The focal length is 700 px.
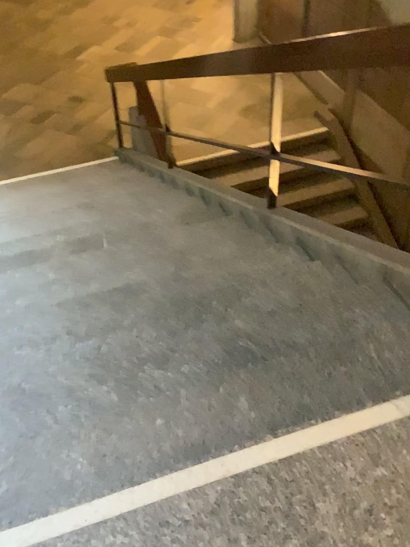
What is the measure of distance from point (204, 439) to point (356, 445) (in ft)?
1.26

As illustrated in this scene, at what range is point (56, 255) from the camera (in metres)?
3.60

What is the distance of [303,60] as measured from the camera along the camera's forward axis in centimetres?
245

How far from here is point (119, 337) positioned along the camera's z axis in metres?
2.40

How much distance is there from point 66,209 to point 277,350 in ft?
9.54

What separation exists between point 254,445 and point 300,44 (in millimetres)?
1536

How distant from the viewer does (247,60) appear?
8.86 ft

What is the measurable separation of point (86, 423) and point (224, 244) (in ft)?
4.87

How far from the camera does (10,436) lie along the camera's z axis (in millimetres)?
1892

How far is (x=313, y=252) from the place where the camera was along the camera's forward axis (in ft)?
9.32

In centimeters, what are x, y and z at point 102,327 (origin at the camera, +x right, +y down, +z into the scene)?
(-37, 19, 252)

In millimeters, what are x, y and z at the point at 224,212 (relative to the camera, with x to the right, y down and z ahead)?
(105, -330, 3742)

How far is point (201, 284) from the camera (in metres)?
2.76

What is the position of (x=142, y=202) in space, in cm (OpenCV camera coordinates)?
(-40, -45, 441)

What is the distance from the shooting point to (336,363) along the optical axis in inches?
77.5

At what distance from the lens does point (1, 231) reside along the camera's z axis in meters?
4.36

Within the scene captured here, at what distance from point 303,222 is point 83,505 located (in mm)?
1781
